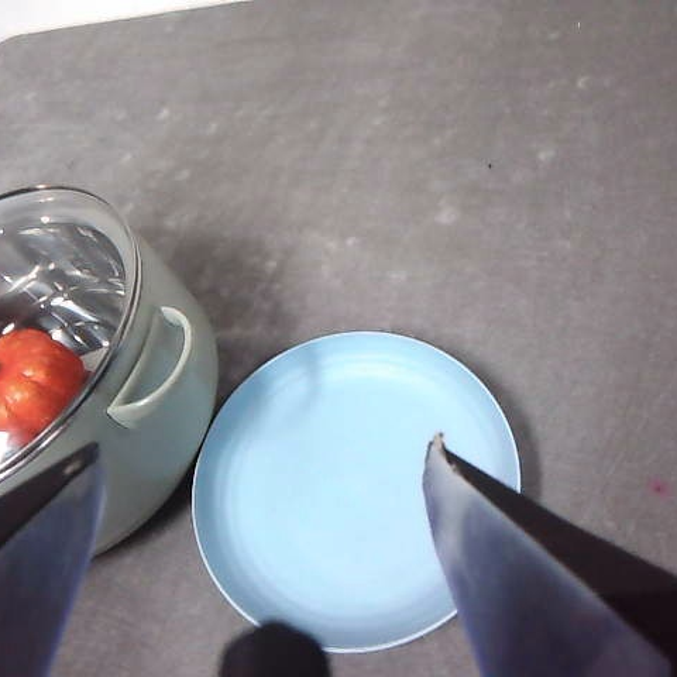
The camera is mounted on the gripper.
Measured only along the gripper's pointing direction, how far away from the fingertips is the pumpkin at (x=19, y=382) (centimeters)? 25.3 cm
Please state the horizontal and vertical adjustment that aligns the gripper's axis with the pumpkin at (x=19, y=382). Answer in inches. 6.1 in left, then 4.0 in down
